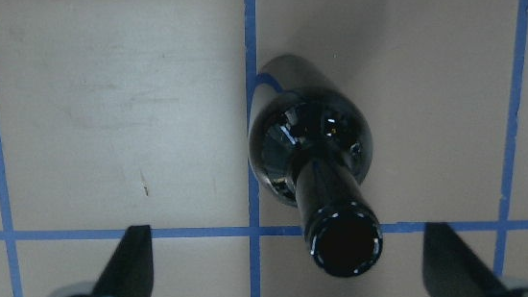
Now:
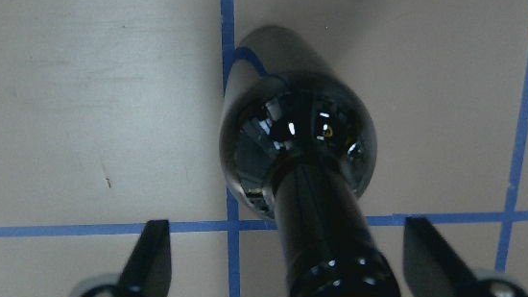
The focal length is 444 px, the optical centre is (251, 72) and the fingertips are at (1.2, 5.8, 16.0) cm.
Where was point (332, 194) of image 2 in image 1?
[336, 175]
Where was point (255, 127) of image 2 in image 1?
[277, 130]
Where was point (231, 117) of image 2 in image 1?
[258, 125]
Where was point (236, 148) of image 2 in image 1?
[263, 148]
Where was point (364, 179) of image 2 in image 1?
[362, 171]
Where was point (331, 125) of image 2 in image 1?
[336, 129]
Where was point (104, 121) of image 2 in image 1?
[144, 137]
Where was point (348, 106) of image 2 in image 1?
[350, 115]
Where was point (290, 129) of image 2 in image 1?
[304, 130]
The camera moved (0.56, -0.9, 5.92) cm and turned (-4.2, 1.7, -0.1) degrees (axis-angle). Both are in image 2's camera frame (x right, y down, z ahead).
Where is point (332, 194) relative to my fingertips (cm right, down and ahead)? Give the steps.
Same point in image 1: (336, 175)
Lens distortion: small
Corrected for the turn = (336, 175) rotated by (4.2, -1.7, 0.1) degrees = (321, 141)
Disparity in y = 141 - 194 = -53 px
Pixels from centre = 141 - 72 = 69 px
Depth = (focal length × move down - pixels from centre × move ahead) / disparity = (444 × (-0.9) - 69 × 5.92) / (-53) = (-399.6 - 408.48) / (-53) = -808.08 / (-53) = 15.2 cm
Right of the camera = (x - centre x) × depth / focal length = (332 - 251) × 15.2 / 444 = 2.8 cm
Down from the camera = (y - centre y) × depth / focal length = (194 - 72) × 15.2 / 444 = 4.2 cm
Offset = (right, down, depth) - fingertips = (2.8, 4.2, 15.2) - (1.2, 5.8, 16.0) = (1.6, -1.6, -0.8) cm
Between the fingers? maybe
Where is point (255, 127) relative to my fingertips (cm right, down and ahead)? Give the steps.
Same point in image 1: (277, 130)
Lens distortion: small
Corrected for the turn = (277, 130) rotated by (4.2, -1.7, 0.1) degrees = (264, 97)
Disparity in y = 97 - 127 = -30 px
Pixels from centre = 97 - 72 = 25 px
Depth = (focal length × move down - pixels from centre × move ahead) / disparity = (444 × (-0.9) - 25 × 5.92) / (-30) = (-399.6 - 148) / (-30) = -547.6 / (-30) = 18.3 cm
Right of the camera = (x - centre x) × depth / focal length = (255 - 251) × 18.3 / 444 = 0.2 cm
Down from the camera = (y - centre y) × depth / focal length = (127 - 72) × 18.3 / 444 = 2.3 cm
Offset = (right, down, depth) - fingertips = (0.2, 2.3, 18.3) - (1.2, 5.8, 16.0) = (-1.0, -3.5, 2.3) cm
Between the fingers? no
